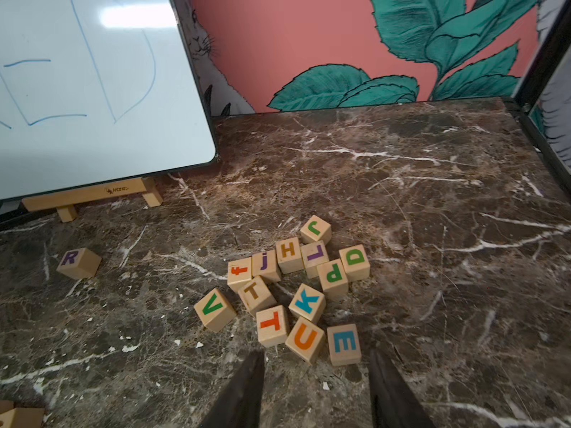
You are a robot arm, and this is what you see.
For a person standing where the camera is and facing the same way, which hand, left or right, is nearer to the whiteboard at (90,108)?
Left
If the light-wood letter block at (214,310) switched sides relative to the gripper, would it end up on the camera's right?
Yes
